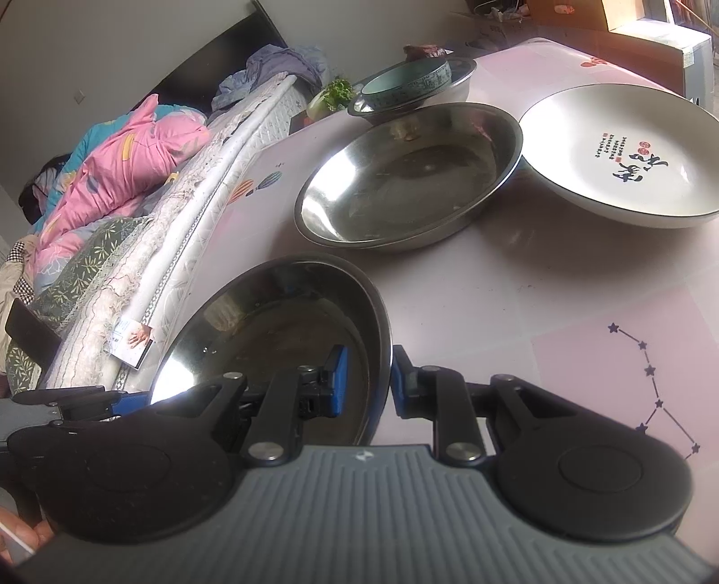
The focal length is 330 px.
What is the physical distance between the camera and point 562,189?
0.539 ft

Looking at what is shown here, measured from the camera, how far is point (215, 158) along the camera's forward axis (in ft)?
2.260

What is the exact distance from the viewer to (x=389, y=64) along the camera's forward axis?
1667 millimetres

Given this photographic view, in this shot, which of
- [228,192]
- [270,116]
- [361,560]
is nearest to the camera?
[361,560]

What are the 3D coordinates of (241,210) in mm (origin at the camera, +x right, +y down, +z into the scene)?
(-173, -92, 449)

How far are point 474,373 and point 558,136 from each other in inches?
7.88

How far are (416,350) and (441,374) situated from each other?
9.7 centimetres

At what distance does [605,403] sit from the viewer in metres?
0.115

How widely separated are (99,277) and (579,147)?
67.3 centimetres

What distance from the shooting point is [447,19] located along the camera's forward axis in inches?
57.48

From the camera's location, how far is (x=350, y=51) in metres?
1.611

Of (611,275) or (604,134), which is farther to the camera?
(604,134)

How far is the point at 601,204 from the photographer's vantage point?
14.5 centimetres

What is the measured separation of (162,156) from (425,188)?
2.663 ft

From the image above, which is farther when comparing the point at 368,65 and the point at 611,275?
the point at 368,65

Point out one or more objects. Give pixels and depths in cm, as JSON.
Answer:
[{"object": "pink quilt", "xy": [122, 171], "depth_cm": 70.0}, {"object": "teal bowl", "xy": [409, 83], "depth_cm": 32.1}, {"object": "white printed plate", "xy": [629, 153], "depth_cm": 18.5}]

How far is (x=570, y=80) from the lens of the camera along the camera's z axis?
0.990 ft

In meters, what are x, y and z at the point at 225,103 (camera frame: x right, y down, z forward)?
(-0.624, -0.772, 1.288)
